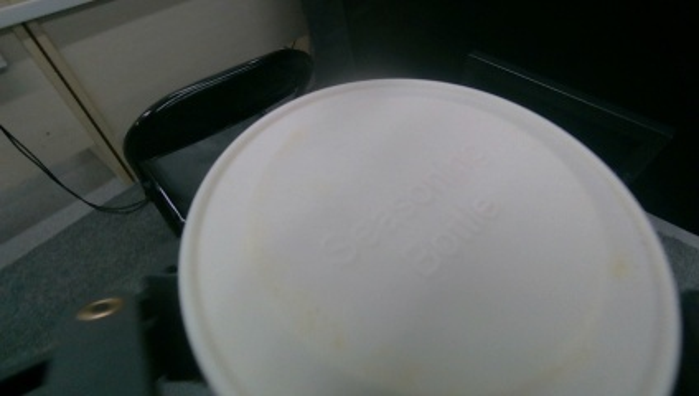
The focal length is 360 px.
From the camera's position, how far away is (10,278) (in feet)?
4.003

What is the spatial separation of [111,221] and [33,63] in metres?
0.578

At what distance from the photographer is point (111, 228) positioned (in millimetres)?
1345

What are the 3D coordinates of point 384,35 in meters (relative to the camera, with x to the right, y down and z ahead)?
(0.128, -0.592, 1.298)

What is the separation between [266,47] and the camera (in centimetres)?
176.4

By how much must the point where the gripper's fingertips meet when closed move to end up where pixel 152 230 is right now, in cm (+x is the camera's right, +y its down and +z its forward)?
(-74.8, 11.2, 122.0)

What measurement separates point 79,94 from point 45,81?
9.9cm

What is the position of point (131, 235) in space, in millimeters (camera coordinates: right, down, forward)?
(-813, 137, 1322)

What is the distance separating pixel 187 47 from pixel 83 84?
1.349 ft

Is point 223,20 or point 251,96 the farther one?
point 223,20

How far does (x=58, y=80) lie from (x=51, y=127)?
0.174 m

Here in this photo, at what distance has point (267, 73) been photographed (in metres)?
0.770

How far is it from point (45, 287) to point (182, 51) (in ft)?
3.276

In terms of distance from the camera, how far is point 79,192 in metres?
1.459

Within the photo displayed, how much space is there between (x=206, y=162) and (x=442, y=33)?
0.815 metres

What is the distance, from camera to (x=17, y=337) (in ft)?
3.545

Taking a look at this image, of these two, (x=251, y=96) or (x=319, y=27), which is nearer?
(x=251, y=96)

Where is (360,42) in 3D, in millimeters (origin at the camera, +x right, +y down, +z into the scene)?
(41, -617, 1410)

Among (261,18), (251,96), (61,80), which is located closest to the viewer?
(251,96)

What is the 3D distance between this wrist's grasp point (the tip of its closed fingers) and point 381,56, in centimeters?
137.7

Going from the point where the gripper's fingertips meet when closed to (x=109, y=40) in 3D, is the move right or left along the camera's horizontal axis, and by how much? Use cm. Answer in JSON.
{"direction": "left", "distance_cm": 85.4}

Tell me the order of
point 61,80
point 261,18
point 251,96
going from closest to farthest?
point 251,96, point 61,80, point 261,18

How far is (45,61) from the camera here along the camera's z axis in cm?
114.5

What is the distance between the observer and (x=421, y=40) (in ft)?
3.923

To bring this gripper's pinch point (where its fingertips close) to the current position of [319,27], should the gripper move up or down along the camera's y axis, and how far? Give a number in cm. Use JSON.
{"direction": "up", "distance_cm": 70.5}

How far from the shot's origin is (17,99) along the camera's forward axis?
1139 mm
